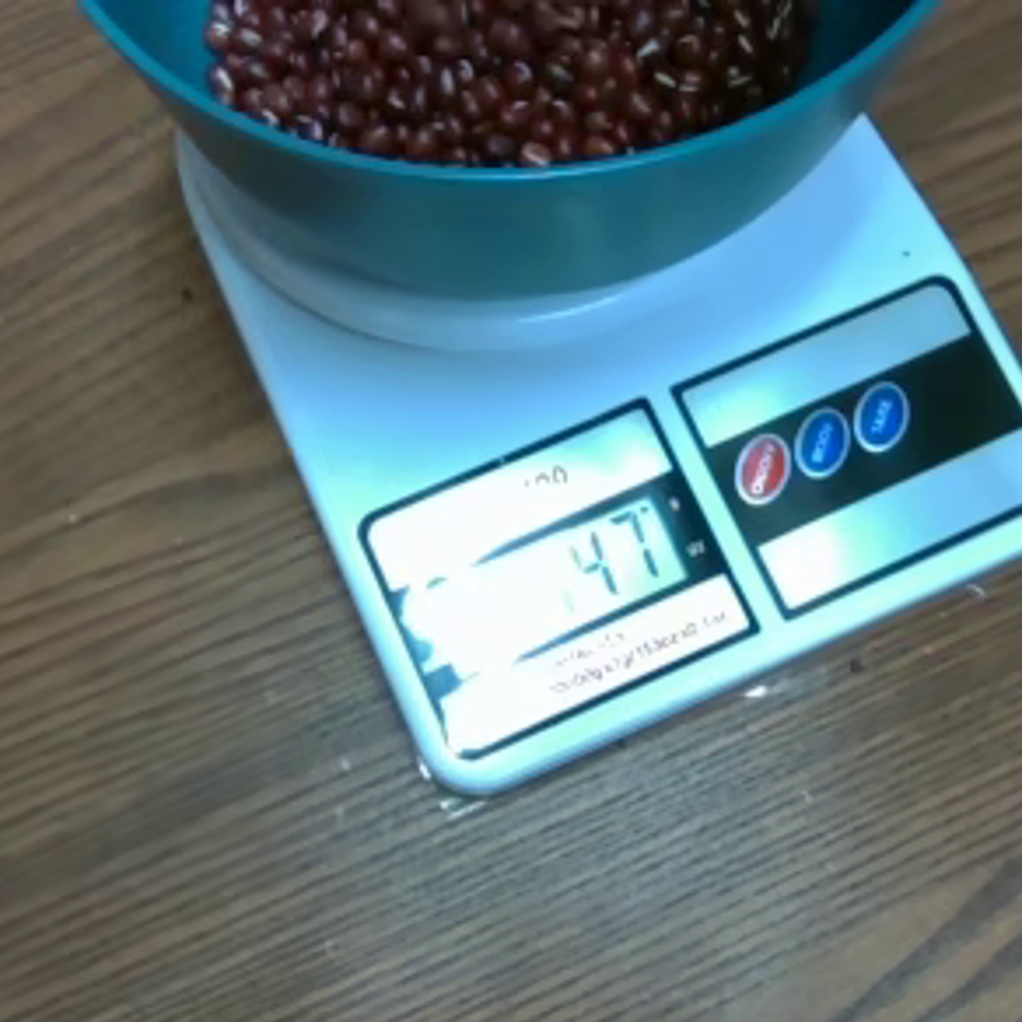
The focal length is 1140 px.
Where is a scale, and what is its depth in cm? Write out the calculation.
Pixel: (652, 474)
Edges: (306, 482), (930, 215)
Size in pixels = sqrt((930 - 306)**2 + (482 - 215)**2) = 679 px
Real size ~ 15.0 cm
Distance from the camera = focal length * real size / size in pixels = 1140 * 15.0 / 679 = 25.2 cm
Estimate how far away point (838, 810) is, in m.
0.239
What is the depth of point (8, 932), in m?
0.235
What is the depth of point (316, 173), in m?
0.173
